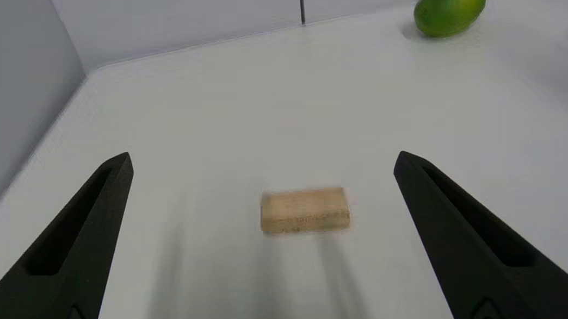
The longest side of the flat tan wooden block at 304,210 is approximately sixty-one millimetres.
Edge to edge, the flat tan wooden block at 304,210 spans thirty-three millimetres.
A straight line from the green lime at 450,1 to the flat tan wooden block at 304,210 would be three hundred fifty-eight millimetres long.
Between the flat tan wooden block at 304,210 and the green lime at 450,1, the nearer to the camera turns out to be the flat tan wooden block.
